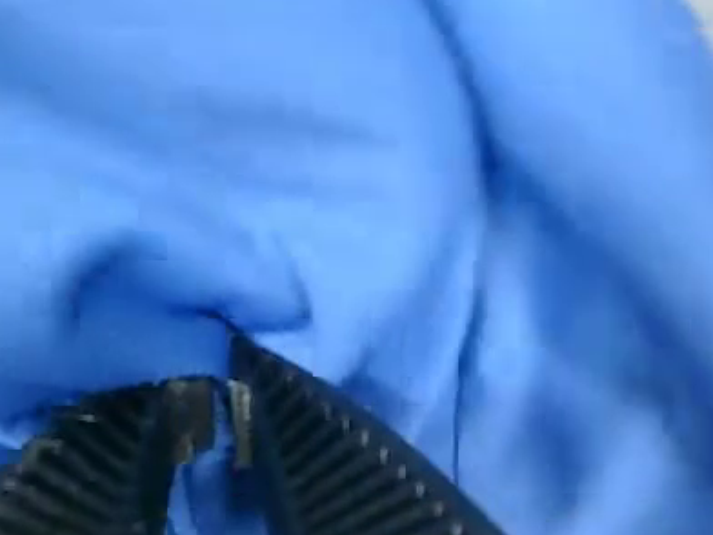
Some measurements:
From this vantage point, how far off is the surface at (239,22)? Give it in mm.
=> Somewhere near 102 millimetres.
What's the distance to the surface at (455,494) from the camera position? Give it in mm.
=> Its depth is about 97 millimetres.
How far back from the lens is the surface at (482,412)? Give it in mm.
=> 125 millimetres from the camera.
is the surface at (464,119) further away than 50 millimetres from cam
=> yep
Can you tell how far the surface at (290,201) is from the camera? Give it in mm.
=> The depth is 110 millimetres.
